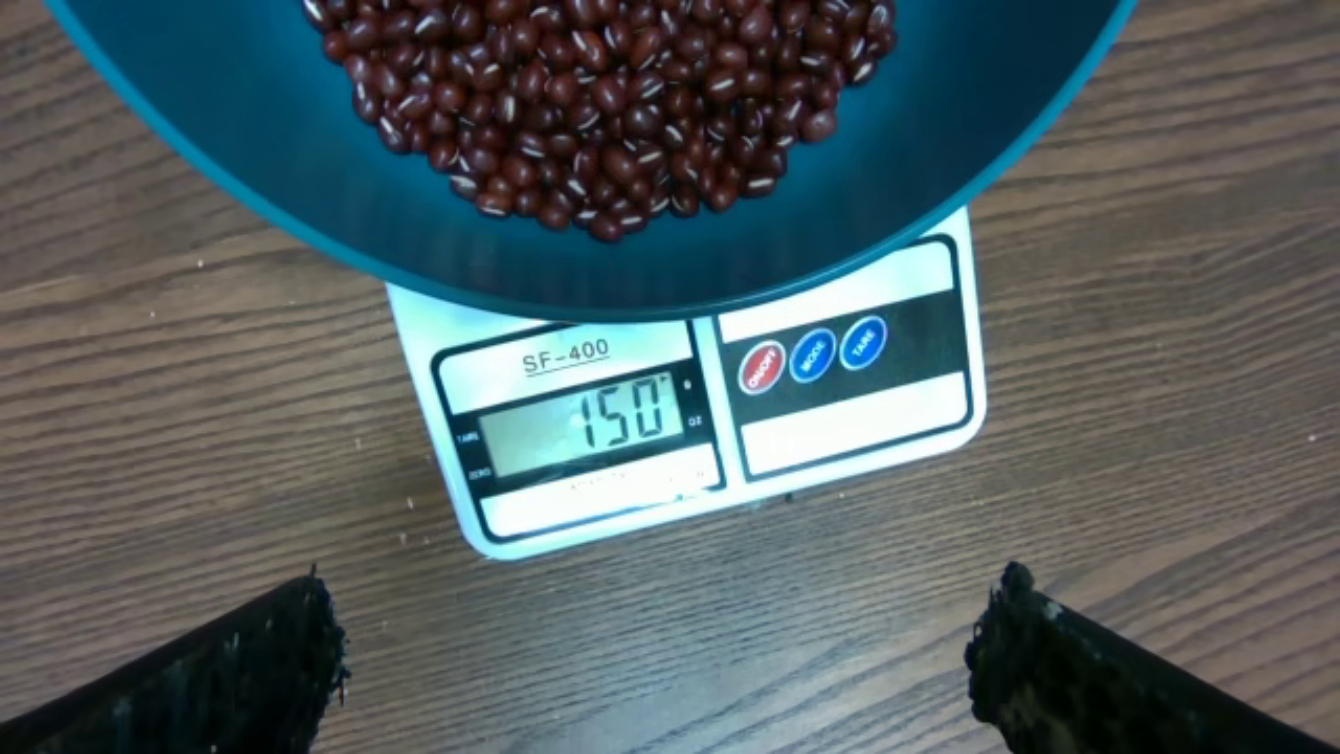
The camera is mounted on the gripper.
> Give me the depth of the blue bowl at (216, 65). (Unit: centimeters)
It's 10.9 centimeters away.
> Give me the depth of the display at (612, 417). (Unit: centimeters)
It's 18.3 centimeters away.
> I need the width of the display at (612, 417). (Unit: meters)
The display at (612, 417): about 0.017 meters.
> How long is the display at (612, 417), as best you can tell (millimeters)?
Best guess, 52 millimeters.
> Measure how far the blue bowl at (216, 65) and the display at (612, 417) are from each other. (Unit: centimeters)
About 11.2 centimeters, straight-line.
